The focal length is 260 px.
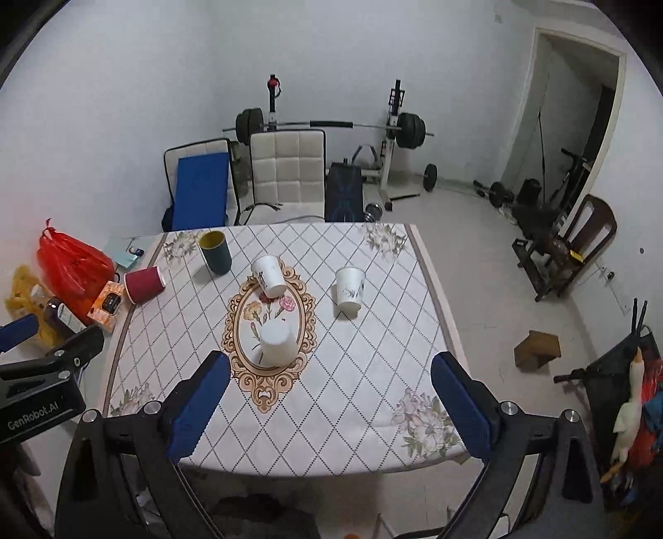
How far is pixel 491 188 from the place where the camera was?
2.374 meters

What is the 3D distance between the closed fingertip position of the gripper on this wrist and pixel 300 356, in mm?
414

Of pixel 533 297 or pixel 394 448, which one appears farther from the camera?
pixel 533 297

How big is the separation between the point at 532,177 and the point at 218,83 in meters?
3.679

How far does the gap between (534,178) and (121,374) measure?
12.958 ft

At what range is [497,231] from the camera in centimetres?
209.3

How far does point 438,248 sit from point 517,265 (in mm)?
820

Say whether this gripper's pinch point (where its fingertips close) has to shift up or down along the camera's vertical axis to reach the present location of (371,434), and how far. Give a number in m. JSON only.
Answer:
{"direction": "down", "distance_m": 0.256}

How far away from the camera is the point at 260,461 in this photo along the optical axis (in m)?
0.370

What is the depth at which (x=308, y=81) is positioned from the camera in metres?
1.667

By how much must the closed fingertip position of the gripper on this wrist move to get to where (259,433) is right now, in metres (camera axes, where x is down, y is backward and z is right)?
(0.254, -0.277, -0.134)

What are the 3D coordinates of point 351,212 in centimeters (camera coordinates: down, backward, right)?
(-50.2, -181.9, 16.2)

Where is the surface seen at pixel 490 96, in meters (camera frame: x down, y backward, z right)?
(-1.864, -1.658, 1.630)

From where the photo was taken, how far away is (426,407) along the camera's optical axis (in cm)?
44.8

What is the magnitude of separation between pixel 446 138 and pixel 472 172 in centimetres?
58.4

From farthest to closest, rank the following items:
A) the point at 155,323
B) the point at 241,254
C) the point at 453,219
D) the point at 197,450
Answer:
the point at 453,219 > the point at 241,254 > the point at 155,323 > the point at 197,450

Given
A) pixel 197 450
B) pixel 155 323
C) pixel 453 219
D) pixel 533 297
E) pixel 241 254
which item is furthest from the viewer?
pixel 453 219

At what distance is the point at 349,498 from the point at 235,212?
1560 millimetres

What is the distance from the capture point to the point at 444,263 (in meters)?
1.744

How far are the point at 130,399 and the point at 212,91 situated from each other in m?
2.161

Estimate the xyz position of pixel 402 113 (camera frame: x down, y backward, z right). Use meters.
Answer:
(-1.384, -1.713, 0.605)

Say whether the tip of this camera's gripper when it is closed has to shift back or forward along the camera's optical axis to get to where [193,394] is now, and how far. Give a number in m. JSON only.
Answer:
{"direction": "back", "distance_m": 0.048}

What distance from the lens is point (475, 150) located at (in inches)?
86.47

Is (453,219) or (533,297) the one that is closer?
(533,297)

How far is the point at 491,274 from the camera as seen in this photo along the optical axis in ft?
5.605

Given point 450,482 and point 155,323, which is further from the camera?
point 450,482

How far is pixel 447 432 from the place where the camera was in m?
0.409
